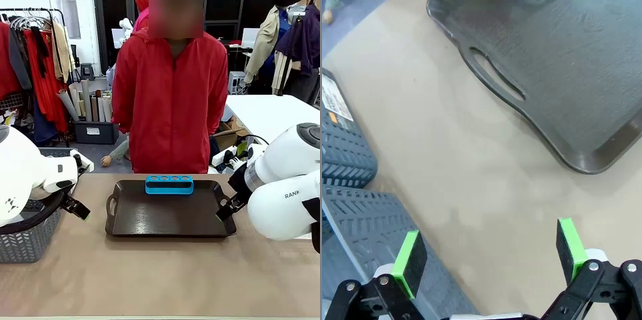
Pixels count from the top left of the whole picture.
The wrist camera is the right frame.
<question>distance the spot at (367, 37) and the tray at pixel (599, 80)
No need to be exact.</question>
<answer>That's roughly 32 centimetres.</answer>
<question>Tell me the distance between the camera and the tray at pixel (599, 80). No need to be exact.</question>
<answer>23 centimetres.</answer>
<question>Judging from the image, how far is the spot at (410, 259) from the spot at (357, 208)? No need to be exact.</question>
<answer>Estimated: 9 centimetres.</answer>
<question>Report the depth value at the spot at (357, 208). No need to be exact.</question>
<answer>Estimated at 17 centimetres.</answer>
